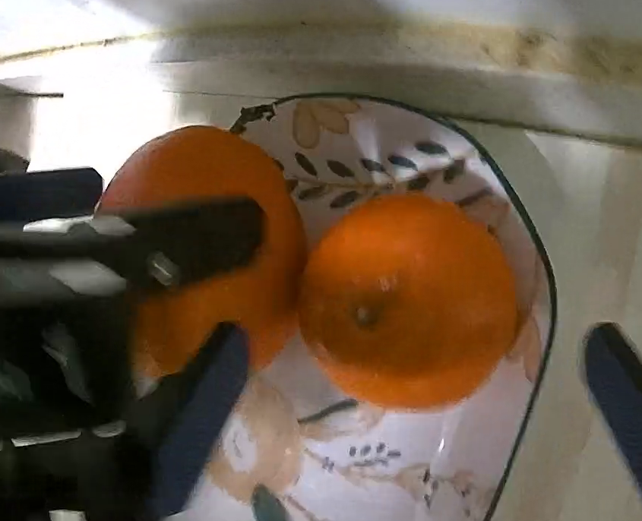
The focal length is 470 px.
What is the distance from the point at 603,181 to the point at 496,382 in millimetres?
77

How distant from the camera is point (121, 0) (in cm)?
15.8

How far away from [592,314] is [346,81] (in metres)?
0.117

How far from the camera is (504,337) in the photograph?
11.6cm

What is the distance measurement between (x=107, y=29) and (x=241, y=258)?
0.162 metres

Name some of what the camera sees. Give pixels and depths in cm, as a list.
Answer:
- white floral plate (341,504): 16.6 cm

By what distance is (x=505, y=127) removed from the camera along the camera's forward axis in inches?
5.97

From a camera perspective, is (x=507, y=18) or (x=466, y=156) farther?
(x=466, y=156)

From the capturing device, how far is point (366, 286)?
11.5cm

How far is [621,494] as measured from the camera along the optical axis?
4.90 inches

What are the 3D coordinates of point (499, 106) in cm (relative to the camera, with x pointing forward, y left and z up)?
(14.0, -5.8, 5.0)

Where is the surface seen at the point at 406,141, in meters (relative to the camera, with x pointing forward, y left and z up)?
(0.149, -0.028, 0.039)

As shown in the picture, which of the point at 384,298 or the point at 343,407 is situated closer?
the point at 384,298

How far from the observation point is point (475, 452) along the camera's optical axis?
0.134m

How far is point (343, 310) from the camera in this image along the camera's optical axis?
0.119 m

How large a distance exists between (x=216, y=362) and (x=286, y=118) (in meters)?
0.103

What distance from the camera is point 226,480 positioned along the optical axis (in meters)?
0.193

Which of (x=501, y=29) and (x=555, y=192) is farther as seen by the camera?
(x=555, y=192)
